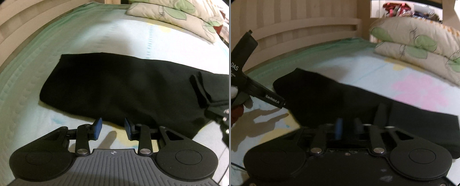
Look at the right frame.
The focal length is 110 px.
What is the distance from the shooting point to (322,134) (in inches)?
2.92

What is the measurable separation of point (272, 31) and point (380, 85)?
0.692 meters

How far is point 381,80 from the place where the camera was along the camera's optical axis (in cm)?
37.1

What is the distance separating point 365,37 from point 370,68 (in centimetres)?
76.6

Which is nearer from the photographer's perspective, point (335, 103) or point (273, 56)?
point (335, 103)

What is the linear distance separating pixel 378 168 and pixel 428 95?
0.367m

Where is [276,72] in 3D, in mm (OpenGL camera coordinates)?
(-393, 120, -482)

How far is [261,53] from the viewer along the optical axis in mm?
453

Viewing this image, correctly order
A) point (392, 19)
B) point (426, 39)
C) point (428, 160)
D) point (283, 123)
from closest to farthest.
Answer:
point (428, 160) → point (283, 123) → point (426, 39) → point (392, 19)

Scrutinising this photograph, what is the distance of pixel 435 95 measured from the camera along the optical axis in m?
0.295

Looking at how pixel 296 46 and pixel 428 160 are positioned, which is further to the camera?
pixel 296 46

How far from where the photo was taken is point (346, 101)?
0.270 meters

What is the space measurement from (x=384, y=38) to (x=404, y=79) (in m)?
0.319

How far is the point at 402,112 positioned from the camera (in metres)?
0.234

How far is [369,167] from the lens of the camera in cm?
4.3

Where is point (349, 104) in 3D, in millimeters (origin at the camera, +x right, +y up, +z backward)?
(3, -24, -263)

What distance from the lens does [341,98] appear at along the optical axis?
0.278 metres

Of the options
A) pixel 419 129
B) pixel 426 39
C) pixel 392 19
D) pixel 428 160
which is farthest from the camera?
pixel 392 19

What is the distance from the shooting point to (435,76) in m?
0.410

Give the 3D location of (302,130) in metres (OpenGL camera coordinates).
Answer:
(-0.038, -0.029, -0.078)

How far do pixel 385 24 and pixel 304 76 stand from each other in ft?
1.704

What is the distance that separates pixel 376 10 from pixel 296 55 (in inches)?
58.10

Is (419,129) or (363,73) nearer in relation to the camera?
(419,129)
